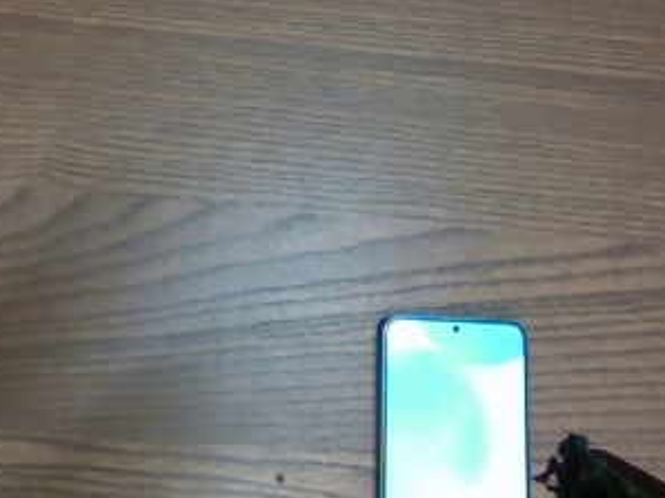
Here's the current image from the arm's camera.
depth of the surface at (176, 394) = 34.7 centimetres
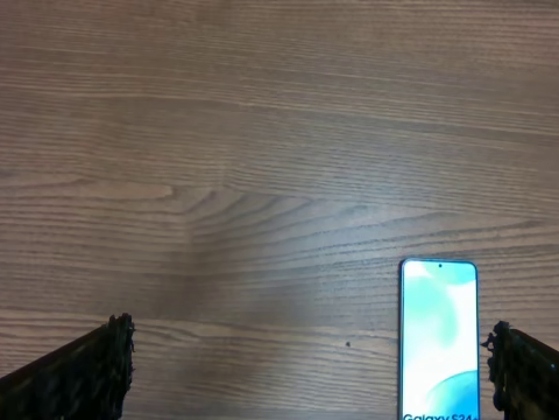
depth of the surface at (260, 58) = 39.2 centimetres
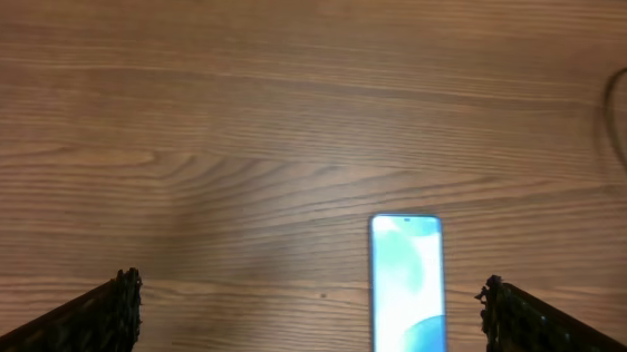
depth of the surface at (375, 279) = 36.5 centimetres
